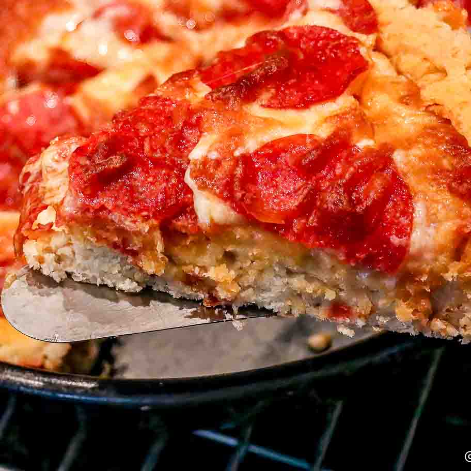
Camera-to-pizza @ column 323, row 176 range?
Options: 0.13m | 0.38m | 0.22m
0.22m
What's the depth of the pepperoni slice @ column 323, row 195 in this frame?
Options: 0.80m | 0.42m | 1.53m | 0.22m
0.22m
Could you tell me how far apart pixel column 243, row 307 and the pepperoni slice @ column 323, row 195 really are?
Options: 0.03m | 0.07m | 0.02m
0.03m
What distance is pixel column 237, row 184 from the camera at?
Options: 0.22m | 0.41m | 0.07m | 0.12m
0.22m
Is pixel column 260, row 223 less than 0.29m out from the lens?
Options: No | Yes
Yes
